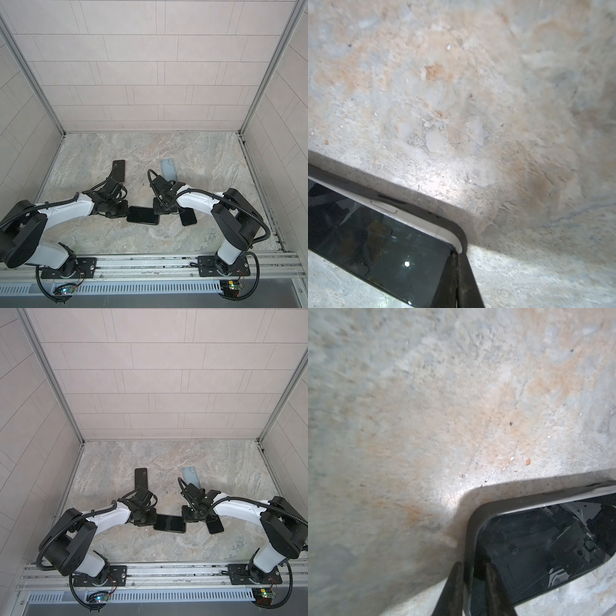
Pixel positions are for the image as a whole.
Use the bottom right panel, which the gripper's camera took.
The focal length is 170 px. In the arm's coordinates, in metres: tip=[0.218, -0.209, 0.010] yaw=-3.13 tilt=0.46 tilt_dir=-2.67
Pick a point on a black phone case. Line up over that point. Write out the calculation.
Black phone case: pixel (470, 534)
Where the gripper would land: (468, 572)
Offset right in the image ≈ 0.000 m
Offset up in the image ≈ 0.023 m
Image right, in the arm's axes = (cos(yaw), sin(yaw)) = (cos(-3.13), sin(-3.13)) = (-1.000, -0.012)
Image up, in the arm's axes = (-sin(yaw), cos(yaw)) = (0.012, -1.000)
Move = offset right × image right + offset up × image up = 0.000 × (-1.000, -0.012) + 0.023 × (0.012, -1.000) = (0.000, -0.023) m
Goal = tip + move = (0.218, -0.209) + (0.000, -0.023) = (0.218, -0.232) m
Length of the move = √(0.000² + (-0.023)²) = 0.023 m
Already lined up (within 0.02 m)? 0.023 ≥ 0.02, so no
